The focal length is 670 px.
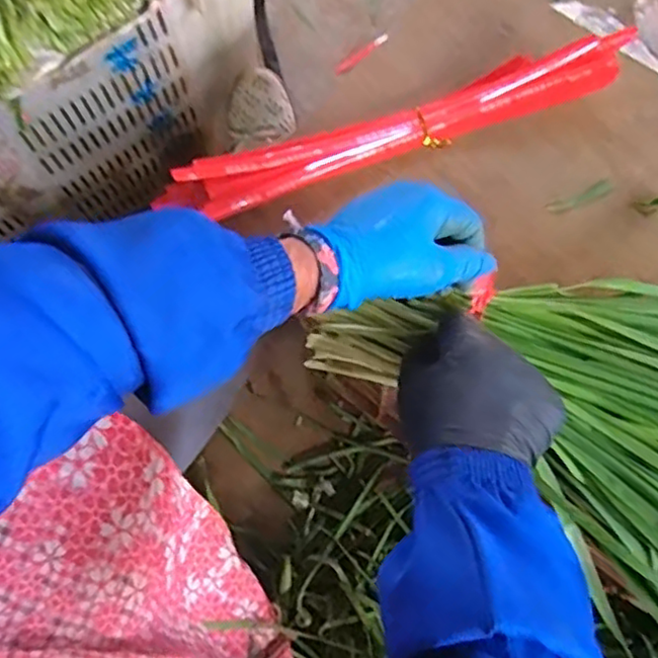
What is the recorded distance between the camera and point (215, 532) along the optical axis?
61.0 centimetres

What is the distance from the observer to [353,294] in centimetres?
37.5

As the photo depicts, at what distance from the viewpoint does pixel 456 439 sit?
35.6 centimetres

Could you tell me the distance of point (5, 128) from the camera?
0.61m

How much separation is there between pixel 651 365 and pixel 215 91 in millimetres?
578

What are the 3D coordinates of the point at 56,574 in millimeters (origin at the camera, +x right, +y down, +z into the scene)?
(-171, 154, 419)

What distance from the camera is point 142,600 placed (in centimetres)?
46.4

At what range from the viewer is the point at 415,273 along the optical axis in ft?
1.25

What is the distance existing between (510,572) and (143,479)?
27.0 centimetres

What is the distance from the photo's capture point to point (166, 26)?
0.64m

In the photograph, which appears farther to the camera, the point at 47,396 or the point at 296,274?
the point at 296,274

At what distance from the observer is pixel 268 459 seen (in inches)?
31.00

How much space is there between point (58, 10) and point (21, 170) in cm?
22.9

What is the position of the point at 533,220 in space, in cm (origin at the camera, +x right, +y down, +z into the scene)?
(16.6, -8.8, 54.4)

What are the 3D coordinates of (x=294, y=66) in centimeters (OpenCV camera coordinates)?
(-4.9, -37.1, 94.6)

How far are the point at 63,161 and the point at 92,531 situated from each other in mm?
420

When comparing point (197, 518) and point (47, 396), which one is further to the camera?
point (197, 518)

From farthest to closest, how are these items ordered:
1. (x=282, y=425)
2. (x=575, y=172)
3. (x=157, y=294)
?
(x=282, y=425) → (x=575, y=172) → (x=157, y=294)

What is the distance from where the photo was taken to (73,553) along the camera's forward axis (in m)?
0.43

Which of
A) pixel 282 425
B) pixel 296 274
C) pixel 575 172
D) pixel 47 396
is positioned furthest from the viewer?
pixel 282 425

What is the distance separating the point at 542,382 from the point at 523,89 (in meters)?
0.28

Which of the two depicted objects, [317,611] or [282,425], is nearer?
[317,611]

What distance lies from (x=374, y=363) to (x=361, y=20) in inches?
27.11
